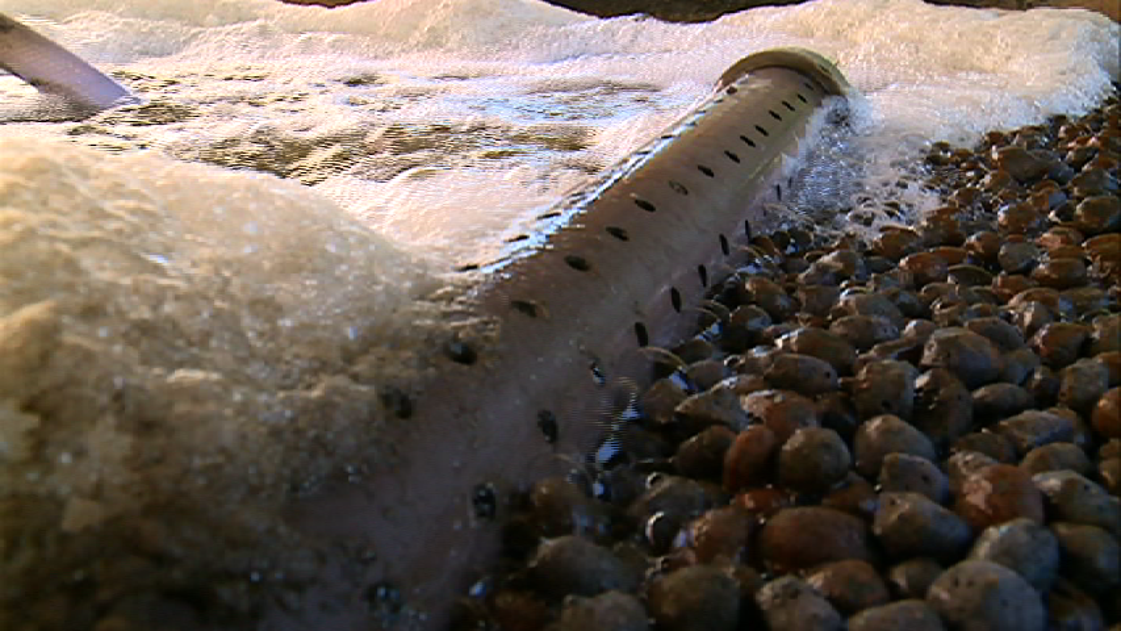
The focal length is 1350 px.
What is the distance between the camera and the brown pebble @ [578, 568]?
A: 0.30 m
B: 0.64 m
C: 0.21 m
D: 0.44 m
C
